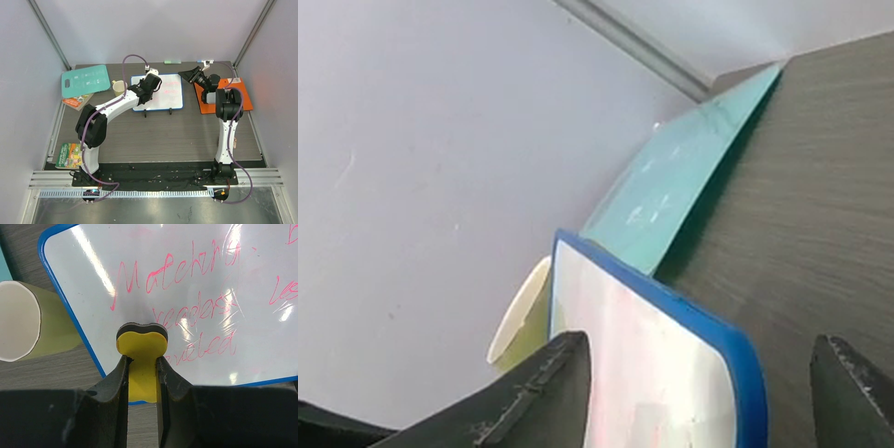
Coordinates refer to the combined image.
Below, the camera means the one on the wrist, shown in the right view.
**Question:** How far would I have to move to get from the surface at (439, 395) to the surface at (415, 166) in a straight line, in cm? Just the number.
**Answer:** 27.6

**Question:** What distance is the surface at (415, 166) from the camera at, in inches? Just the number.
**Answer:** 34.2

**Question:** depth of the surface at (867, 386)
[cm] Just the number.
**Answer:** 9.5

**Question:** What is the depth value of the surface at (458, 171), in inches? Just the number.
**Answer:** 34.5

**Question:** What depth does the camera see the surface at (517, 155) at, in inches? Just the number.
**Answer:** 34.8

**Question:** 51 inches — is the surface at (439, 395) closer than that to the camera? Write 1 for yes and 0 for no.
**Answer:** 1

